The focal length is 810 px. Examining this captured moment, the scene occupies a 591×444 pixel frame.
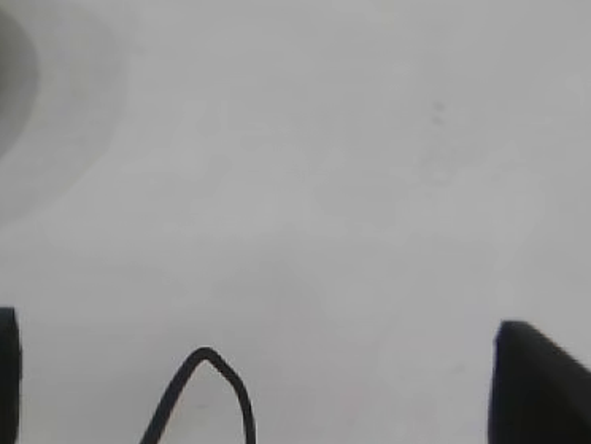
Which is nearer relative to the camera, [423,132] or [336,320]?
[336,320]

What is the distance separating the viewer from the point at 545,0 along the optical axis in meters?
0.488

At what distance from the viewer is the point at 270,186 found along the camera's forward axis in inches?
16.07

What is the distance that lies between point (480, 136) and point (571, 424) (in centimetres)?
33.7

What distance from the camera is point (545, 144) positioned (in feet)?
1.374

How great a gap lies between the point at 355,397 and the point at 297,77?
194mm

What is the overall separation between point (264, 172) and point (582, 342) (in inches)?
6.54

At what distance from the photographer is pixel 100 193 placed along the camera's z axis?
409 millimetres

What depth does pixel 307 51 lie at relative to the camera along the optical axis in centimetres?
46.9

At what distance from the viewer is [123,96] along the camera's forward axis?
45.3 centimetres

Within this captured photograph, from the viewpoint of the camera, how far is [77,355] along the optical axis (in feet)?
1.158

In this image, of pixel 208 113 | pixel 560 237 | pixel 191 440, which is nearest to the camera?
pixel 191 440

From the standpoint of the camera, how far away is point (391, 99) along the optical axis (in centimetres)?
44.3

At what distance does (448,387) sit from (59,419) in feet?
0.518

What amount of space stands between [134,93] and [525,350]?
0.372 meters

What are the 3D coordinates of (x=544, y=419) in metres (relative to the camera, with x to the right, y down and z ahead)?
(0.031, 0.025, 0.107)

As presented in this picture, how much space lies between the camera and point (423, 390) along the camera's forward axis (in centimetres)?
33.9

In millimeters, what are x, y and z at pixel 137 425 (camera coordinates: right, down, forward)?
(-63, 81, 333)

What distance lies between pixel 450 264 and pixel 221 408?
121 mm

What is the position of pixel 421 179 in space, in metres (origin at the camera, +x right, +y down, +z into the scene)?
(0.063, -0.021, 0.408)

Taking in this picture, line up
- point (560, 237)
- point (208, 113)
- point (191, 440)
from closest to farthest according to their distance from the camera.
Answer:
1. point (191, 440)
2. point (560, 237)
3. point (208, 113)

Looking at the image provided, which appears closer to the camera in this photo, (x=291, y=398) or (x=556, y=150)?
(x=291, y=398)

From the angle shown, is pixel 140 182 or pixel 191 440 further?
pixel 140 182
